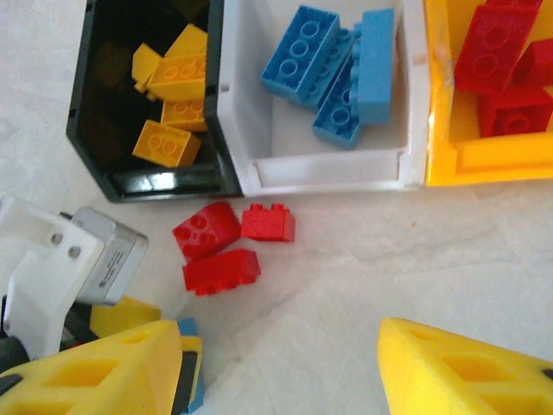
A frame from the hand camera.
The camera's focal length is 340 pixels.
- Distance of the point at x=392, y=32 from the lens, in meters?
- 0.206 meters.
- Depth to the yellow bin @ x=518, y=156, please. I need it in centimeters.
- 19.2 centimeters.
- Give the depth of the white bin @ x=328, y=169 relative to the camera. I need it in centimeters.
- 21.9 centimeters.
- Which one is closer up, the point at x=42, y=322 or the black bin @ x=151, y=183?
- The point at x=42, y=322.
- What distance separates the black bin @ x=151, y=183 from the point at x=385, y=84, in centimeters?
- 17.9 centimeters.
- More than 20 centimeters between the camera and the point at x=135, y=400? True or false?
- False.
